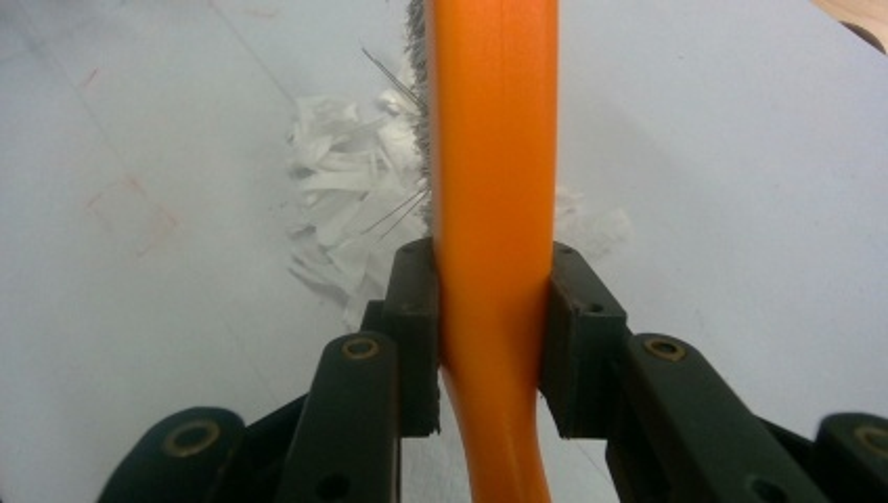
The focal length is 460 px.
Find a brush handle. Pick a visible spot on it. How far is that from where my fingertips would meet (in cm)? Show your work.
Where the fingertips would meet: pixel (479, 277), depth ≈ 11.2 cm
Brush handle: pixel (491, 36), depth ≈ 7.7 cm
Ahead = object depth - fingertip depth = 7.7 - 11.2 = -3.5 cm
Right of the fingertips ≈ -0.1 cm
Down from the fingertips ≈ -4.3 cm
Total distance = sqrt(ahead^2 + right^2 + down^2) = sqrt((-3.5)^2 + (-0.1)^2 + (-4.3)^2) = 5.5 cm
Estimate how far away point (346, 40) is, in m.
0.268
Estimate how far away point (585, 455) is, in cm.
19.4
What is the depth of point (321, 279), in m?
0.216
